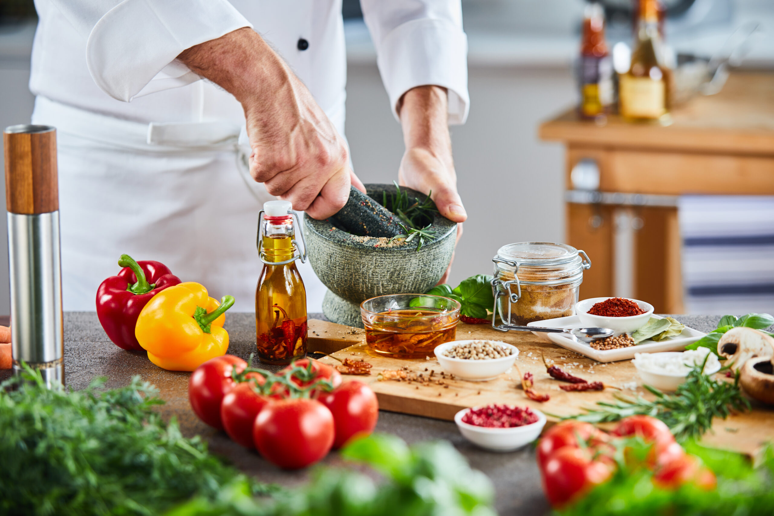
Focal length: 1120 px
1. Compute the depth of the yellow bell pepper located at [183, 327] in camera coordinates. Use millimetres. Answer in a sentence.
In camera coordinates, the yellow bell pepper located at [183, 327] has a depth of 1075 millimetres.
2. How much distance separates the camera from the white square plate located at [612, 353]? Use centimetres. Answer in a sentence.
The white square plate located at [612, 353] is at a depth of 106.4 centimetres.
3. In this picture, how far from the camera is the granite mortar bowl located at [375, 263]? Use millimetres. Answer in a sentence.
From the viewpoint of this photo, the granite mortar bowl located at [375, 263] is 1154 millimetres away.
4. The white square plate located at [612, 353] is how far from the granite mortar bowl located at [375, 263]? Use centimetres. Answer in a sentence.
The estimated distance from the white square plate located at [612, 353] to the granite mortar bowl located at [375, 263] is 25.8 centimetres.
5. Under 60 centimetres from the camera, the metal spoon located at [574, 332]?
No.
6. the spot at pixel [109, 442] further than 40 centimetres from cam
Yes.
